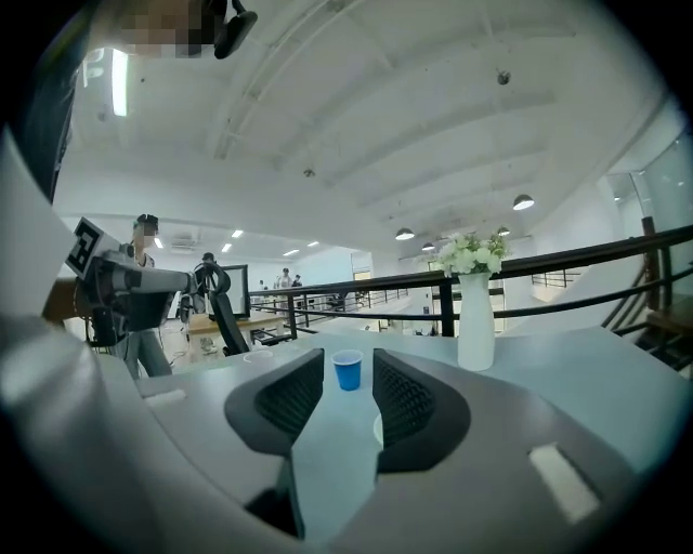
How big is the depth gap between the spot at pixel [349, 159] and the spot at pixel [457, 238], in meters? -> About 2.87 metres.
In three-dimensional space, how far apart are the spot at pixel [409, 163] and the spot at pixel [386, 163], in meters? -> About 0.58 metres.
Where along the depth axis is the spot at pixel [431, 318], counting from the camera, in meters? -> About 0.80 metres.
What depth would a depth sensor at the camera report for the spot at pixel [251, 215], in meters? -> About 2.83 metres.
How far would I have to move to get from the spot at pixel [431, 318] to the spot at pixel [404, 168] in a straight line, in meters? -> About 4.00 metres.
Please give distance of the spot at pixel [251, 215] from the spot at pixel [457, 238]. Give it in meters. -> About 3.41 metres.
Depth to the spot at pixel [409, 163], please. Give it in meters. -> About 3.35 metres.
Distance of the spot at pixel [404, 168] from the lens, in meters? -> About 3.51 metres.
